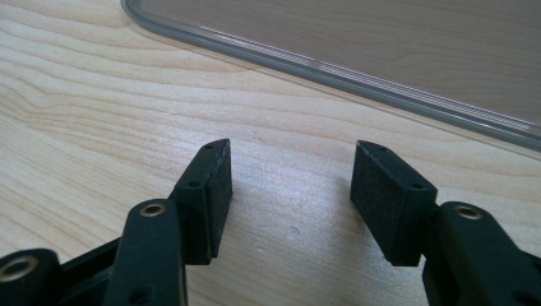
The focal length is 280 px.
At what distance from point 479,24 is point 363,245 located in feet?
0.497

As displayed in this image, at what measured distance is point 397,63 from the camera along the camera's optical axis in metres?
0.143

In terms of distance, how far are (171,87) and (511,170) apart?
154 mm

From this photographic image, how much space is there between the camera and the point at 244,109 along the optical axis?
12.8cm

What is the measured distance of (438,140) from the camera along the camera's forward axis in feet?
0.395

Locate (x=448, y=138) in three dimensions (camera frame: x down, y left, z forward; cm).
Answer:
(-0.6, -7.8, 12.1)

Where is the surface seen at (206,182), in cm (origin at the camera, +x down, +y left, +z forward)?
(0.7, 1.6, 6.8)

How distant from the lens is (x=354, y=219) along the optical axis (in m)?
0.103

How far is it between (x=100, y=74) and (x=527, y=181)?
7.81 inches

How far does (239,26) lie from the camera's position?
0.156m

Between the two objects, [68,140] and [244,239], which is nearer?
[244,239]

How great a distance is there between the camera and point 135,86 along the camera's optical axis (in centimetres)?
13.6

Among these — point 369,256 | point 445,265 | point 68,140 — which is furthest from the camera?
point 68,140

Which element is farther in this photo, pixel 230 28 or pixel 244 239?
pixel 230 28

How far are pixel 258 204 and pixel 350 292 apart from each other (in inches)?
1.70

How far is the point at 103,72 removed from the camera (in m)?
0.140

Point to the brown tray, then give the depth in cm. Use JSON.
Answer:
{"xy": [383, 32], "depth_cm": 15.5}

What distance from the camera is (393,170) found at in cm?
7.5
